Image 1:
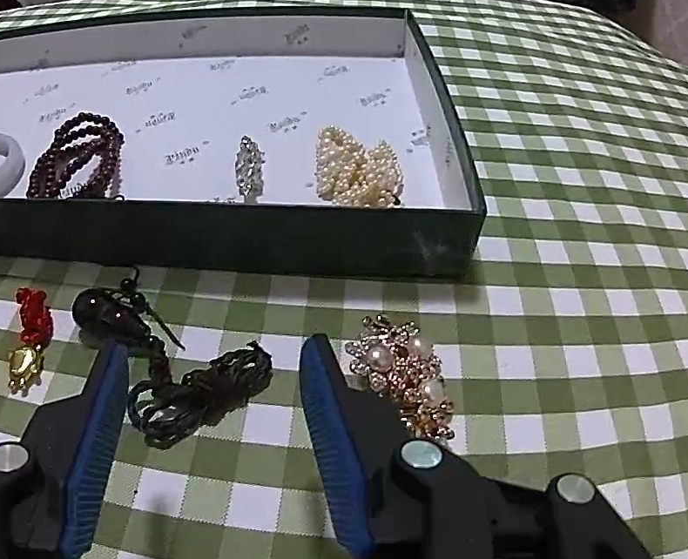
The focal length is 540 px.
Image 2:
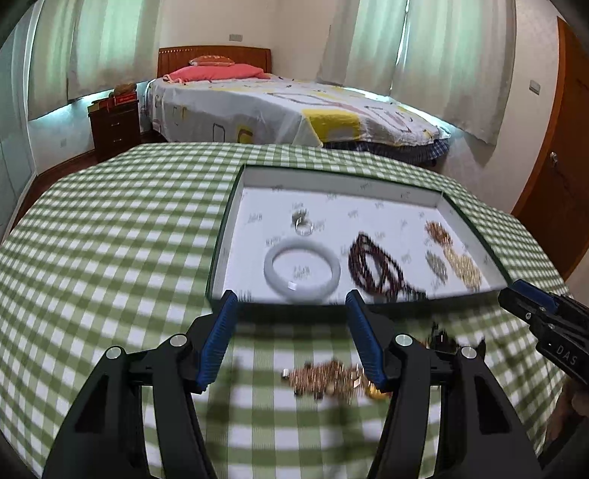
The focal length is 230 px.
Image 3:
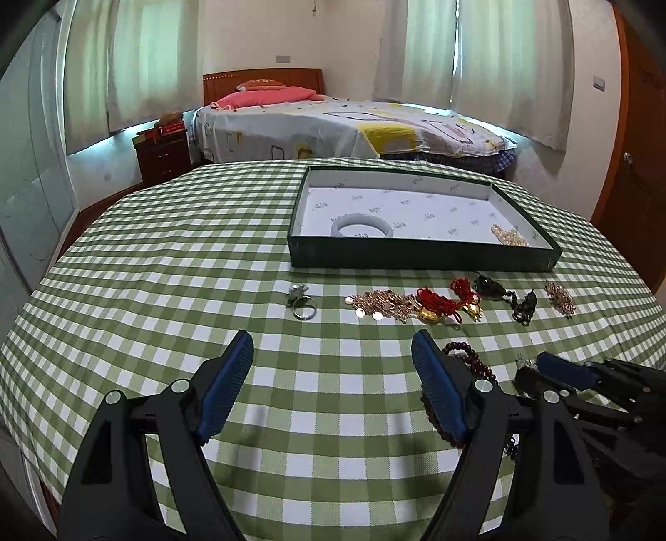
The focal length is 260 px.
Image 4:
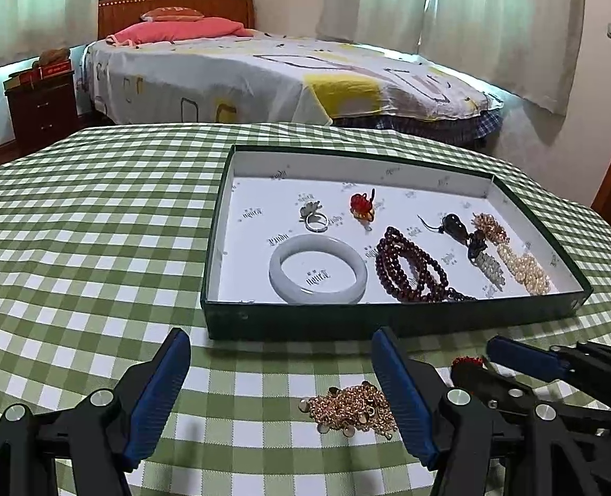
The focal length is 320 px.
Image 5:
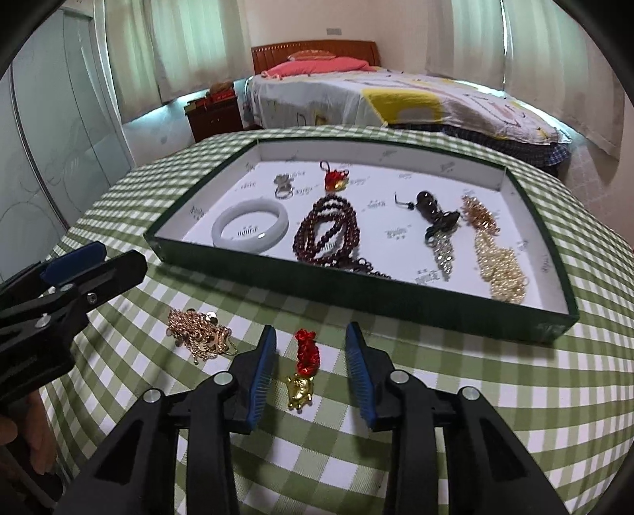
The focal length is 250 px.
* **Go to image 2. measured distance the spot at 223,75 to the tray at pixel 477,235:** 2.093 m
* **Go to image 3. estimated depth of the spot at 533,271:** 0.247 m
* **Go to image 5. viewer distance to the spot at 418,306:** 0.120 m
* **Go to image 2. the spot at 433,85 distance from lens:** 1.144 m
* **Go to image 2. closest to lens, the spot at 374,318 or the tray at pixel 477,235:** the spot at 374,318
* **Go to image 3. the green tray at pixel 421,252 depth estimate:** 0.228 m
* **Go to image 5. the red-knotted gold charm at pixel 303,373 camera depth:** 0.113 m
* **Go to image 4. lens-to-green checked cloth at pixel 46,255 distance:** 0.204 m
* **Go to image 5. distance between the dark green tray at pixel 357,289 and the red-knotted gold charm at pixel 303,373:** 0.052 m
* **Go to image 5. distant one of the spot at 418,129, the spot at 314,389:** the spot at 418,129
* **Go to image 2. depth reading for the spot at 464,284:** 0.222 m
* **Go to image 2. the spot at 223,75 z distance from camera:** 1.560 m
